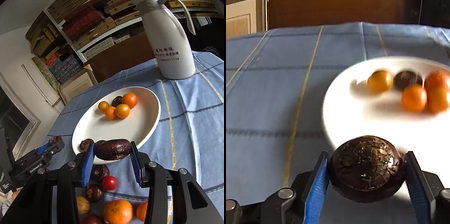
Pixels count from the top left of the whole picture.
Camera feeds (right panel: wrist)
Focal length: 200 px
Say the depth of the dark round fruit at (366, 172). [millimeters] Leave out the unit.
99
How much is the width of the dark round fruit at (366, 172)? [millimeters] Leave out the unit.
43
